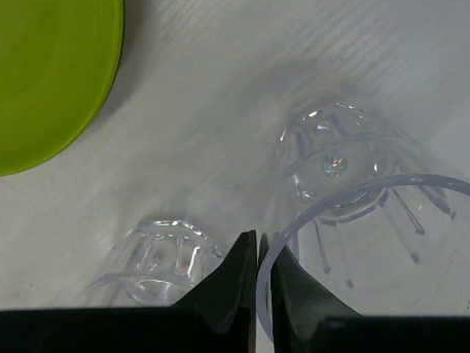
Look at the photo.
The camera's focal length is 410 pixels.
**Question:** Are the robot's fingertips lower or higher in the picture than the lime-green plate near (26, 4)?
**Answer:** lower

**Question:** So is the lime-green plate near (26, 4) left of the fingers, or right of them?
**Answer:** left

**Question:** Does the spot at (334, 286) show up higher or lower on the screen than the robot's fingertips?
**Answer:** lower

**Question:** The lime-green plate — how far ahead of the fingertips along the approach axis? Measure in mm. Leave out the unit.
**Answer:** 74

